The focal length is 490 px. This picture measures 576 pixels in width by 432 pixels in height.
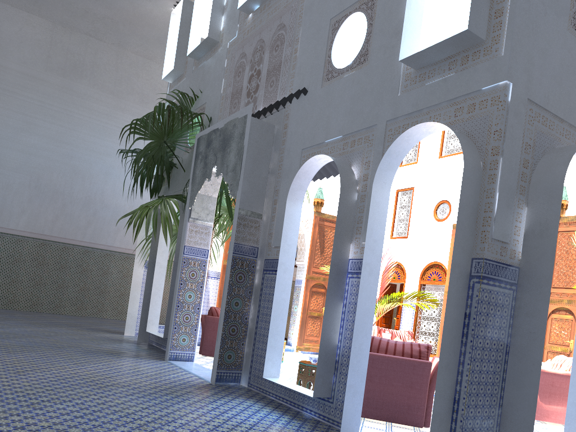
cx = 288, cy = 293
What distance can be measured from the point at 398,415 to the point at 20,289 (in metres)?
7.53

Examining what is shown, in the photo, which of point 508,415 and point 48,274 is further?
point 48,274

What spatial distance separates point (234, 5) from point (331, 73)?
8.20 ft

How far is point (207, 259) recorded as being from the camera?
5.25m

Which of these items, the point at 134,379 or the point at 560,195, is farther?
the point at 134,379

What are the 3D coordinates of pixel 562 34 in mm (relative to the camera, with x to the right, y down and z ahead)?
(1495, -1413, 2681)

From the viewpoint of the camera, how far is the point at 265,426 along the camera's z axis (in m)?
2.99

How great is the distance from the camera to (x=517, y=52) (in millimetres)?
2470

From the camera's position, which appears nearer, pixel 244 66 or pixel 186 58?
pixel 244 66

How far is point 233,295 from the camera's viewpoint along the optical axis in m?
4.24

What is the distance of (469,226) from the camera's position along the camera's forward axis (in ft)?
8.09

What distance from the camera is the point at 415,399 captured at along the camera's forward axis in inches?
152

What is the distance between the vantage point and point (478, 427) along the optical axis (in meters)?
2.48

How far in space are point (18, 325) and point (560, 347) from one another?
7.19 meters

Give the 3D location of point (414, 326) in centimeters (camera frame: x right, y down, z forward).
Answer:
(226, 58, 878)

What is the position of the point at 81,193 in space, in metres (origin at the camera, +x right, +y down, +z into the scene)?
(-3.87, -1.88, 9.23)

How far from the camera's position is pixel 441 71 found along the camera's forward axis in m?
2.81

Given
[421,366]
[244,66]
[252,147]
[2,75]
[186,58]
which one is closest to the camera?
[421,366]

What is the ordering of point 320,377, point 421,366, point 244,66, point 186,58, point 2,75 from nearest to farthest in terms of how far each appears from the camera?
point 320,377 < point 421,366 < point 244,66 < point 186,58 < point 2,75

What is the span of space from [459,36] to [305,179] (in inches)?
58.3

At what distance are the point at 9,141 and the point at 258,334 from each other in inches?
276

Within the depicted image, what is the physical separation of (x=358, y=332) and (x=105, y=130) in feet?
27.0

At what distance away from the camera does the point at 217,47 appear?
576 cm
